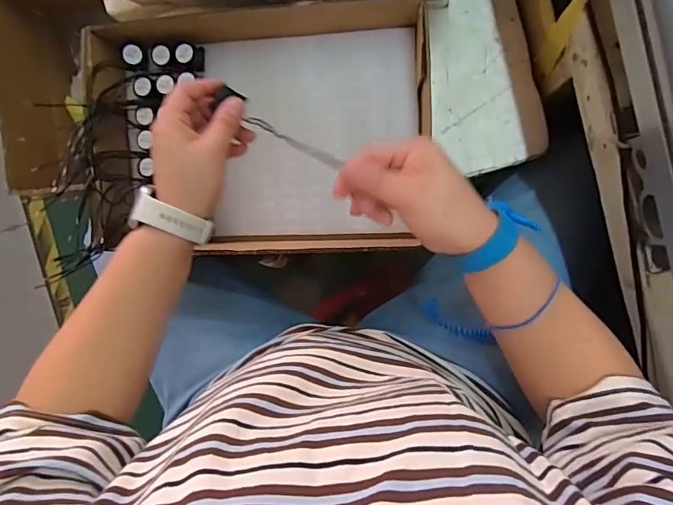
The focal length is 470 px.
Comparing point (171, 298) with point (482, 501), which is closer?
point (482, 501)

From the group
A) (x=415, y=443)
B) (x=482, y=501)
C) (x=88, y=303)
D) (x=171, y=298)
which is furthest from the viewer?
(x=171, y=298)

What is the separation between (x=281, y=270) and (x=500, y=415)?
644 mm

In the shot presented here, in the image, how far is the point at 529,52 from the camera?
505 millimetres

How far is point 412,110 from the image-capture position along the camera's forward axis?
51.8cm

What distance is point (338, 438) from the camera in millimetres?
262

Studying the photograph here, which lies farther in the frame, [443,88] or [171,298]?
[443,88]

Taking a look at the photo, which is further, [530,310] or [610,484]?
[530,310]

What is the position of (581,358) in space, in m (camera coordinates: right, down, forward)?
(0.183, 0.079, 0.347)

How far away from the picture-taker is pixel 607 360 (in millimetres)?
339

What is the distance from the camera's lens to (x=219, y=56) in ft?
1.756

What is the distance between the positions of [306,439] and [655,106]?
0.991 feet

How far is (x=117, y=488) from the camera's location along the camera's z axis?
0.857 ft

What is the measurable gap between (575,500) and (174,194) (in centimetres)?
33.4

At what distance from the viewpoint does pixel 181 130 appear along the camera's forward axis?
371mm

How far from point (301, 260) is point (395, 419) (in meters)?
0.756

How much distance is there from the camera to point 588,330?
1.137 ft

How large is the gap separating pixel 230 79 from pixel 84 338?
0.331 metres

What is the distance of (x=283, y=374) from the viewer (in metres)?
0.326

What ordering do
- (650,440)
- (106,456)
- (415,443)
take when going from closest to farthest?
(415,443), (650,440), (106,456)

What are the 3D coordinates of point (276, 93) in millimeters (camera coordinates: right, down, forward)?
(-69, -181, 536)

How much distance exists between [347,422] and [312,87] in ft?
1.231

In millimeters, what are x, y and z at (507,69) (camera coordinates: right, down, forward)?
(185, -197, 505)
